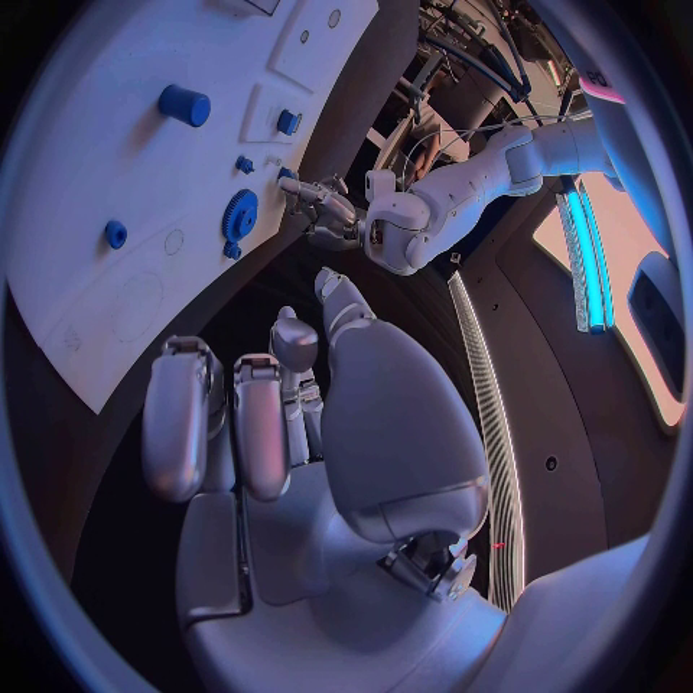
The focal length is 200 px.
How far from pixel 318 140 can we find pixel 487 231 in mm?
3127

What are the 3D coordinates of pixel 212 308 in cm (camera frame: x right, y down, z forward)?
(-22.6, -5.4, 29.8)

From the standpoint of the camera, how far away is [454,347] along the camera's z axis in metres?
1.727

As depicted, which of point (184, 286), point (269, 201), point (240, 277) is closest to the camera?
point (184, 286)

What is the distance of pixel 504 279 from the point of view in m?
1.719

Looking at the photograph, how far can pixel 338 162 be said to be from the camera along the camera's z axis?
1.505ft

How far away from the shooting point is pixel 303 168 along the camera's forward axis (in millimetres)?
316

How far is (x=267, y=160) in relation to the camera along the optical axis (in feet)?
0.672

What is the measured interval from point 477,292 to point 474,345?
662mm

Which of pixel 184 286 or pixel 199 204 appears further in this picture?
pixel 184 286

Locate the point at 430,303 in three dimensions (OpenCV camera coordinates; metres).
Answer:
(0.931, -0.354, 1.871)

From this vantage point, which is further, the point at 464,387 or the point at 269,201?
the point at 464,387

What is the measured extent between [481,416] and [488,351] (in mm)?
557

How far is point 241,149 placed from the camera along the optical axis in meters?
0.152

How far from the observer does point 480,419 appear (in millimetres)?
1383

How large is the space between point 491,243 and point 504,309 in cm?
107.0

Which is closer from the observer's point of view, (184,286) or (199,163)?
(199,163)

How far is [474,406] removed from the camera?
1.438m

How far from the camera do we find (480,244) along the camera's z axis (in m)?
2.317

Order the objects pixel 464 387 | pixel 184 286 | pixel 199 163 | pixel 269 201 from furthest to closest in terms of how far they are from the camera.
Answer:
pixel 464 387, pixel 269 201, pixel 184 286, pixel 199 163

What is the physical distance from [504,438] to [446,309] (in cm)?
132.7

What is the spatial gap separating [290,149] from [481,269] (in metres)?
2.781

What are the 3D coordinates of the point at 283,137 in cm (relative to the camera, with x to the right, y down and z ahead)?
(-7.5, -21.9, 19.2)
